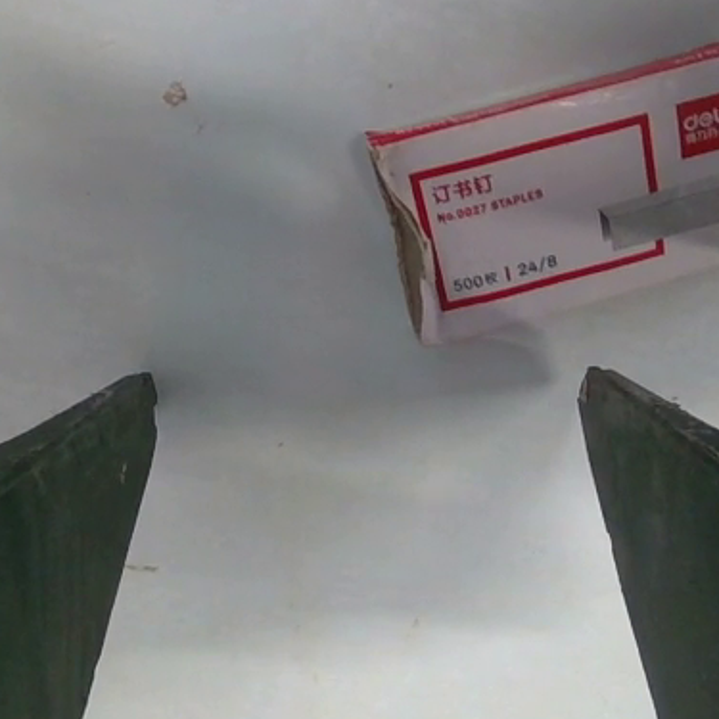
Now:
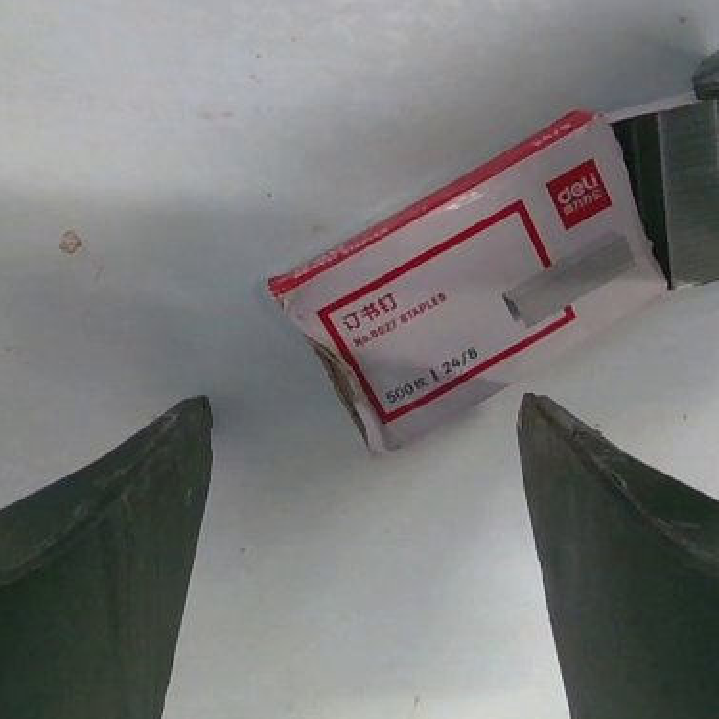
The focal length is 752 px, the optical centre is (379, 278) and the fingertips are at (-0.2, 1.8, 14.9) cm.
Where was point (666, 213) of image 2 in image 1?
out of view
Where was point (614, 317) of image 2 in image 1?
[701, 265]
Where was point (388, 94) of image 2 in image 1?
[535, 5]
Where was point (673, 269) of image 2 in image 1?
out of view
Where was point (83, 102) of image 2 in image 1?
out of view
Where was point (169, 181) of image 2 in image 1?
[292, 50]
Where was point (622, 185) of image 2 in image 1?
out of view
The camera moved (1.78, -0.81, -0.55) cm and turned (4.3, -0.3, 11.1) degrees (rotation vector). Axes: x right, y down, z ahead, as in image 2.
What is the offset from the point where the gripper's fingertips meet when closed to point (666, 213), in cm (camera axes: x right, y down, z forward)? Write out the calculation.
Same point in image 1: out of view, so can't triangulate
Estimated depth ≈ 14.4 cm
Right of the camera = (x − centre x) × depth ÷ focal length = (666 − 379) × 14.4 ÷ 752 = 5.5 cm
Down from the camera = (y − centre y) × depth ÷ focal length = (213 − 278) × 14.4 ÷ 752 = -1.2 cm
Offset = (right, down, depth) − fingertips = (5.5, -1.2, 14.4) − (-0.2, 1.8, 14.9) = (5.7, -3.0, -0.5) cm
Between the fingers? no
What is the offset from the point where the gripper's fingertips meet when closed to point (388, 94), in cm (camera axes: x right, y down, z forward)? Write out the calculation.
Same point in image 1: (535, 5)
Lens distortion: small
With the camera's turn undone = (535, 5) rotated by (-4.3, 0.3, -11.1) degrees = (486, 42)
Disparity in x = 486 − 388 = 98 px
Pixels from centre = 486 − 379 = 107 px
Depth = (focal length × move right − pixels from centre × move ahead) ÷ disparity = (752 × 1.78 − 107 × (-0.55)) ÷ 98 = (1338.56 − (-58.85)) ÷ 98 = 1397.41 ÷ 98 = 14.3 cm
Right of the camera = (x − centre x) × depth ÷ focal length = (388 − 379) × 14.3 ÷ 752 = 0.2 cm
Down from the camera = (y − centre y) × depth ÷ focal length = (94 − 278) × 14.3 ÷ 752 = -3.5 cm
Offset = (right, down, depth) − fingertips = (0.2, -3.5, 14.3) − (-0.2, 1.8, 14.9) = (0.4, -5.3, -0.6) cm
Between the fingers? no
